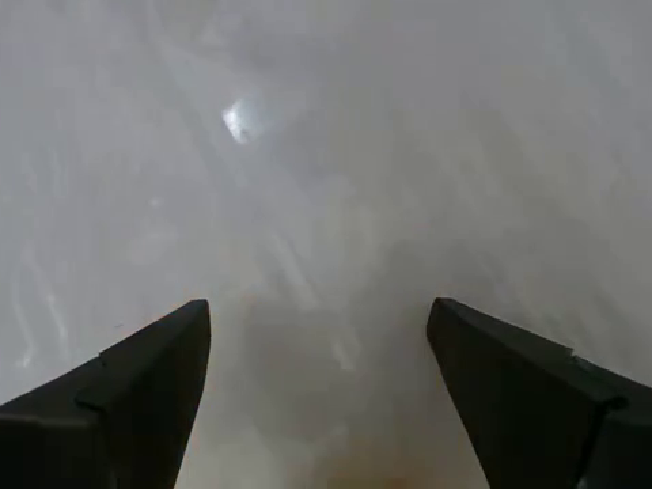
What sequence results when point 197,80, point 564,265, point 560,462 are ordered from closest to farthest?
1. point 560,462
2. point 564,265
3. point 197,80

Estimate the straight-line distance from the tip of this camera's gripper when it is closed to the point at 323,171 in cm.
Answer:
3.8

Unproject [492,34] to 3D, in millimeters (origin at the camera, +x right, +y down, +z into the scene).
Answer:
(38, -48, 105)

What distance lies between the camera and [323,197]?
109mm

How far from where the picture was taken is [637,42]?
9.9cm

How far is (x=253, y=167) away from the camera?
0.114 metres

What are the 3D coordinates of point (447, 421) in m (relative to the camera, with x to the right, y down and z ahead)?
(0.027, 0.039, 0.099)

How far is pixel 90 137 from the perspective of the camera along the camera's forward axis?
12.5 cm

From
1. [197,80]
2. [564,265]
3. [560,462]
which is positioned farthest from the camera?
[197,80]

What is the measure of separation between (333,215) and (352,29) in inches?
1.87

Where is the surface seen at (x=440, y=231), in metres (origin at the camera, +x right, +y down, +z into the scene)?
(0.026, -0.003, 0.103)

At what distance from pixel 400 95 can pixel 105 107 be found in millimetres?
85

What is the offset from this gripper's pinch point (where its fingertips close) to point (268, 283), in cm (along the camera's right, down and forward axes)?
(-1.5, -1.0, 0.0)

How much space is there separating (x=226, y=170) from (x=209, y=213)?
0.012 meters

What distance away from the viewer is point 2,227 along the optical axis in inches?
5.07

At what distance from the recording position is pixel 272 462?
10.6 centimetres

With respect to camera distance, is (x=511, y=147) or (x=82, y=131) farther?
(x=82, y=131)

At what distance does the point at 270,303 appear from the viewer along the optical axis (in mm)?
110

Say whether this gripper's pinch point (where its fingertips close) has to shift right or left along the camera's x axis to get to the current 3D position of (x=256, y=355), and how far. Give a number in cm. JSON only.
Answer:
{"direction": "left", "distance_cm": 1.8}

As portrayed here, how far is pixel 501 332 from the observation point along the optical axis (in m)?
0.086

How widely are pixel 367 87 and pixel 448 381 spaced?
0.237 ft

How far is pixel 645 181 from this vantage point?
9.6 centimetres

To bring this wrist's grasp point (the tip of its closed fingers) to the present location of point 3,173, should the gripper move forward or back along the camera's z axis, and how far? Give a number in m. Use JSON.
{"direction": "forward", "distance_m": 0.021}

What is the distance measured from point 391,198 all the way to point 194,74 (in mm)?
65

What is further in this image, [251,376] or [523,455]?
[251,376]

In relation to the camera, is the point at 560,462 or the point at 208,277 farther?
the point at 208,277

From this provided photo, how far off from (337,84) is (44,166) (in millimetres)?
92
